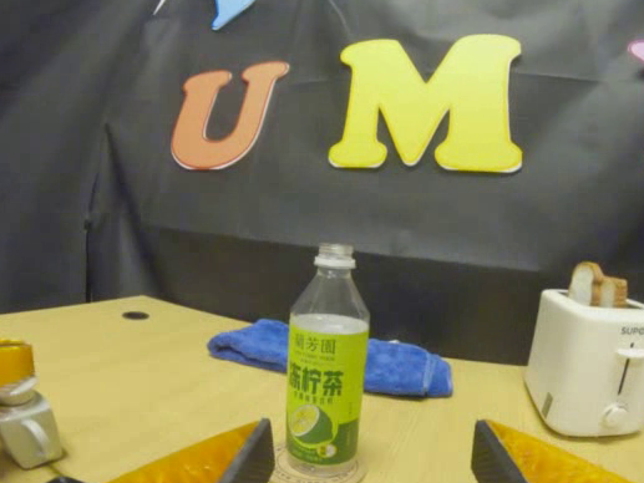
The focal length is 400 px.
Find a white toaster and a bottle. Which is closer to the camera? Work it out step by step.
White toaster: at (597, 361), depth ≈ 35.3 cm
Bottle: at (326, 367), depth ≈ 27.0 cm
Depths: 27.0 < 35.3
Closer: bottle
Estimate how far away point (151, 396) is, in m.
0.379
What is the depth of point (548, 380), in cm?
42.9
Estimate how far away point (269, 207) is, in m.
0.764
